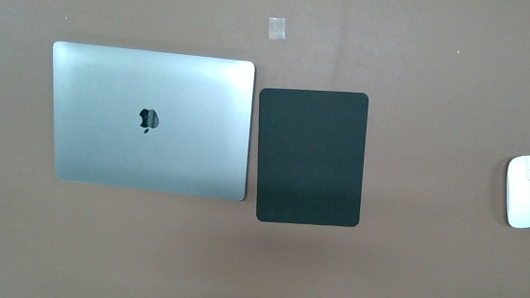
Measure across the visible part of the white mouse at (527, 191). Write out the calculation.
Actual size: about 11.0 cm
Opposite edges: (527, 155), (527, 227)
Size in the image = 227 - 155 = 72 px
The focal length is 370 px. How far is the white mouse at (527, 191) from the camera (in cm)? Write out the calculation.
Depth = focal length * actual size / size in the image = 370 * 11.0 / 72 = 56.5 cm
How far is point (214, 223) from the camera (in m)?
0.588
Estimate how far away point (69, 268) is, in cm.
61.2
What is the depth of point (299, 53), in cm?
53.6
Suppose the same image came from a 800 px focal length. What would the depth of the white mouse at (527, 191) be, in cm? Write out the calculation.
Depth = focal length * actual size / size in the image = 800 * 11.0 / 72 = 122.2 cm
